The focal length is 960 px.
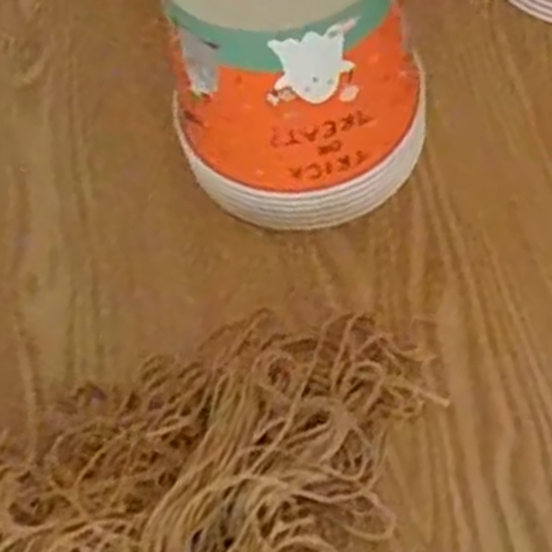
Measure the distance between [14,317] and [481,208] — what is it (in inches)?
11.84

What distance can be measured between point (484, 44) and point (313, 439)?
0.324 meters

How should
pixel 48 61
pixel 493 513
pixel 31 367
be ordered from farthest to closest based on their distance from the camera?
pixel 48 61
pixel 31 367
pixel 493 513

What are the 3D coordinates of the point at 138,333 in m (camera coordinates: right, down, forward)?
(-0.083, 0.034, 0.605)

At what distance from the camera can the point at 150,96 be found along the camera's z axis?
0.683m

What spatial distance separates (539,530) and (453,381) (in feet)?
0.306

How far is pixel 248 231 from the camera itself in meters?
0.630

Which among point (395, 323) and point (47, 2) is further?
point (47, 2)

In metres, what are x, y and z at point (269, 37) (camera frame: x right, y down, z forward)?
(-0.004, -0.122, 0.488)

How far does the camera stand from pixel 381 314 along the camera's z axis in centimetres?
59.2

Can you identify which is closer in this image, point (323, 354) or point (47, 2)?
point (323, 354)

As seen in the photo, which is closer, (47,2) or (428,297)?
(428,297)

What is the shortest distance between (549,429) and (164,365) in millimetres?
228

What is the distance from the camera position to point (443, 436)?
0.554 meters

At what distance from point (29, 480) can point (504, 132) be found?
14.43 inches

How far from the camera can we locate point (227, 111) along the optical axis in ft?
1.813

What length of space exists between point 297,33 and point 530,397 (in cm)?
25.1

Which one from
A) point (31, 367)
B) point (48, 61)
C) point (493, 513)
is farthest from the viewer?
point (48, 61)

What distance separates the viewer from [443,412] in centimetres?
55.9

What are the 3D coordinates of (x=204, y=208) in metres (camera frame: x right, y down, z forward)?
(-0.047, -0.045, 0.644)

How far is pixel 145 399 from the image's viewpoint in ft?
1.895

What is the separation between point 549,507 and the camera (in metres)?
0.533

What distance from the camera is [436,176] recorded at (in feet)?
2.083
